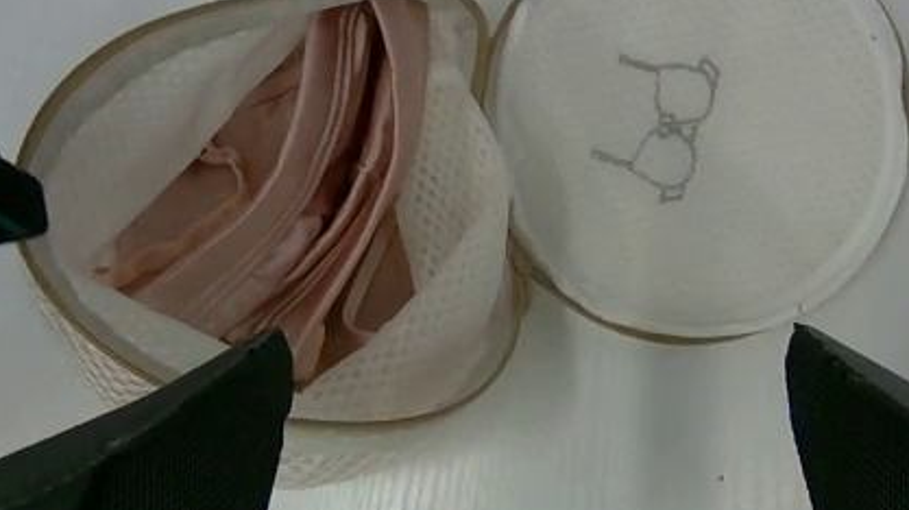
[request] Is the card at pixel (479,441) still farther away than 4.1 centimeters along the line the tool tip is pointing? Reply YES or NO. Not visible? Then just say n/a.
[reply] n/a
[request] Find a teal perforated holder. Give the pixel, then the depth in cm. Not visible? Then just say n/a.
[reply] n/a
